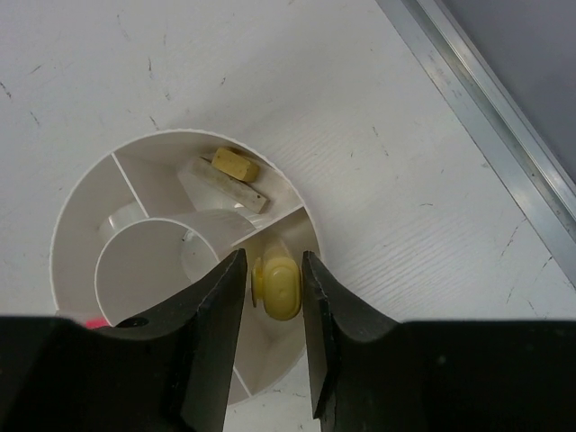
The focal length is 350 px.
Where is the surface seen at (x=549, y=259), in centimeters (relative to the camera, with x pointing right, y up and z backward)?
(18.8, -2.8, -25.0)

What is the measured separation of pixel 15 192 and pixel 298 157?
23.8 centimetres

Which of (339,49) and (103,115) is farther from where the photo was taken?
(103,115)

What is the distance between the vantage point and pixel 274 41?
0.26 m

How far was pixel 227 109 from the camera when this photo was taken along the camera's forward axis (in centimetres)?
26.9

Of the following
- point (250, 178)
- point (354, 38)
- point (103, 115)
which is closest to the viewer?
point (250, 178)

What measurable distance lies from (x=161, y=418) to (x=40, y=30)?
13.31 inches

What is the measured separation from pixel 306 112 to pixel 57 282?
0.19 m

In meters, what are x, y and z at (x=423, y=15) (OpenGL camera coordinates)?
(0.105, 0.159, -0.270)

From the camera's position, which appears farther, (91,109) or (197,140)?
(91,109)

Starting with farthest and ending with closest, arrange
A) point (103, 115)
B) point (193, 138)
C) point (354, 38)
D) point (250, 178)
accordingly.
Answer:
point (103, 115), point (354, 38), point (250, 178), point (193, 138)

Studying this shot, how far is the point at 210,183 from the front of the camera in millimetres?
225

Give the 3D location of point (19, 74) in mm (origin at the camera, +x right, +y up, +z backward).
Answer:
(-220, 120, -285)

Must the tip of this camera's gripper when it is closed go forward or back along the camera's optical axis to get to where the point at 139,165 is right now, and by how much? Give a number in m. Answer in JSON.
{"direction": "forward", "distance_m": 0.047}

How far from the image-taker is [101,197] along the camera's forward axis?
0.20 m

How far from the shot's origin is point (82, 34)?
277 mm

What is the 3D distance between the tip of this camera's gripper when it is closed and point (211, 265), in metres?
0.12

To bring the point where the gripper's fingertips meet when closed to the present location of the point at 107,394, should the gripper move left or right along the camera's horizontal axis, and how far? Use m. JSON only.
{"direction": "left", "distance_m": 0.017}

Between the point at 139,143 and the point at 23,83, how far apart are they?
18.7 cm

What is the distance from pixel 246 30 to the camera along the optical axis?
10.39 inches

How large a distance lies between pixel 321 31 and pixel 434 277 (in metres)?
0.20

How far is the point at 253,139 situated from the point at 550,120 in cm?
22.2

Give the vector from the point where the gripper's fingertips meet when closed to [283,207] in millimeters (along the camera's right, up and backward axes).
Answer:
(3, 26, -92)

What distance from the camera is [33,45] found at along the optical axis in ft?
0.93

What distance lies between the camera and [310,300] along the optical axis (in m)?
0.11

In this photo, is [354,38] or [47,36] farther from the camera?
[47,36]

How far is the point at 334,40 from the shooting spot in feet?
0.85
